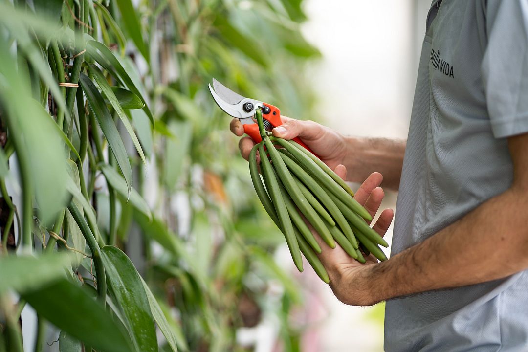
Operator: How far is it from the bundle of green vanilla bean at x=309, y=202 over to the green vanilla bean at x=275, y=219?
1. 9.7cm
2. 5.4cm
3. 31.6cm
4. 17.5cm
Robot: 2.
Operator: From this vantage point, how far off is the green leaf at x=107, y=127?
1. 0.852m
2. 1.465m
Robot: 1.
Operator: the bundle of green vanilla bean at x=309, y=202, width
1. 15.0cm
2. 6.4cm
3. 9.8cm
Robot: 3.
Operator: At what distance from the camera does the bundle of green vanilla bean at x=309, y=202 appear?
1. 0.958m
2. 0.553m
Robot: 1.
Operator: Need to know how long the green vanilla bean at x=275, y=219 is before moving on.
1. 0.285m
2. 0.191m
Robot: 2.
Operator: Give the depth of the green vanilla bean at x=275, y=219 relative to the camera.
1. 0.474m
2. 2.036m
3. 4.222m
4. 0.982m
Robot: 4.
